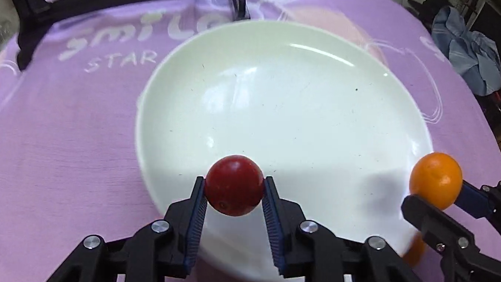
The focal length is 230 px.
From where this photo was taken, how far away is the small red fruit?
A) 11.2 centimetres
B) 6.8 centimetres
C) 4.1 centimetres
A)
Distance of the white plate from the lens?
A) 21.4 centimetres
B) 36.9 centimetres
A)
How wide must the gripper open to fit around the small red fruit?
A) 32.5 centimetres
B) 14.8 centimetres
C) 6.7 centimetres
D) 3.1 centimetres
D)
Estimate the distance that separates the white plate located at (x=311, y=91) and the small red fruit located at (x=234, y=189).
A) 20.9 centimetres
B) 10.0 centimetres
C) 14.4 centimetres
C)
